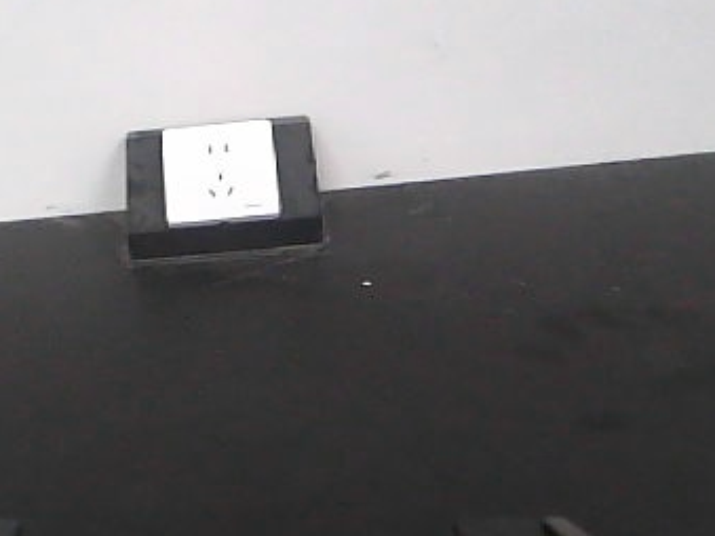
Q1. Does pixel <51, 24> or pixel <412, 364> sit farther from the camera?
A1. Between pixel <51, 24> and pixel <412, 364>, the object deeper in the scene is pixel <51, 24>.

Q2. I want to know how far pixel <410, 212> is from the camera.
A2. The estimated depth of pixel <410, 212> from the camera is 82.1 centimeters.

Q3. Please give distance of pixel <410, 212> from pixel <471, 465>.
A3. The direct distance between pixel <410, 212> and pixel <471, 465> works out to 29.4 centimeters.

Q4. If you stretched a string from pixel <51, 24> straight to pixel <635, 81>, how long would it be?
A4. The vector from pixel <51, 24> to pixel <635, 81> has a length of 44.9 centimeters.

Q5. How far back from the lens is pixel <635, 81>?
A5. The camera is separated from pixel <635, 81> by 84.9 centimeters.

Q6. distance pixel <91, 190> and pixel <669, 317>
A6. Pixel <91, 190> and pixel <669, 317> are 44.7 centimeters apart.

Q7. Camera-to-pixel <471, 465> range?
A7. Seen from the camera, pixel <471, 465> lies at a depth of 56.8 centimeters.

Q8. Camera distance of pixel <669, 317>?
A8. Measured from the camera, pixel <669, 317> is 68.4 centimeters away.

